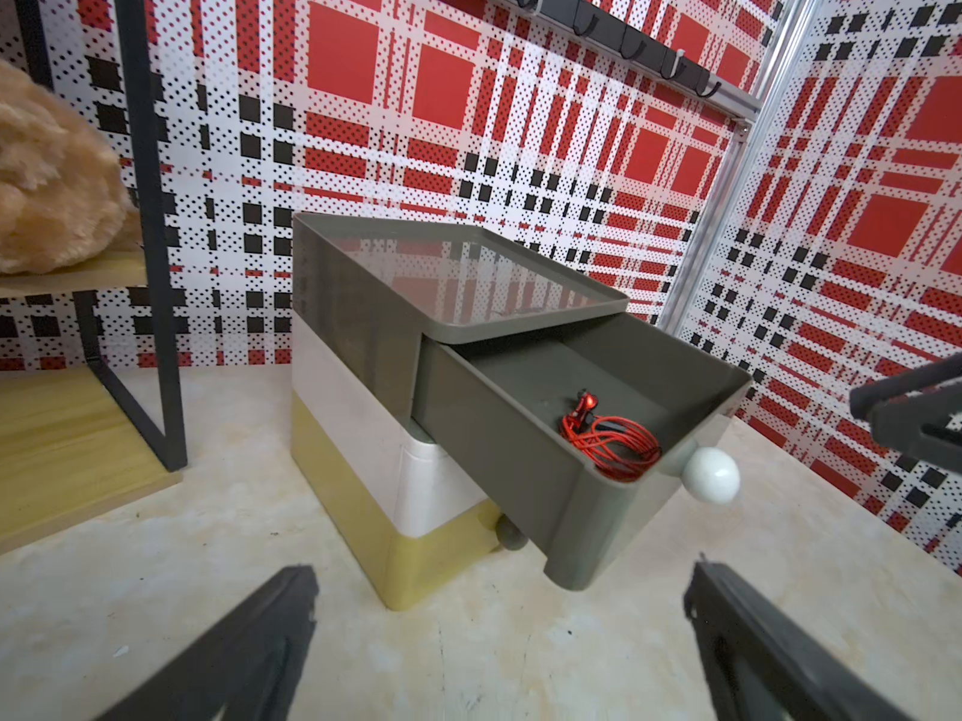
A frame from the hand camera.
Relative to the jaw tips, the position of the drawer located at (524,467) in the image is higher.
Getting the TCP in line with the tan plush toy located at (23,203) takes 21.9 centimeters to the left and 6.3 centimeters up.
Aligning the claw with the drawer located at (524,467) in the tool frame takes 1.1 centimeters to the right and 3.5 centimeters down.
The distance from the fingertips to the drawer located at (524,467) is 8.7 centimeters.
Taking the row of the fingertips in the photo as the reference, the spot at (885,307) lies above it.
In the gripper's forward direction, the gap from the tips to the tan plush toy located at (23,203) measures 13.3 centimeters.
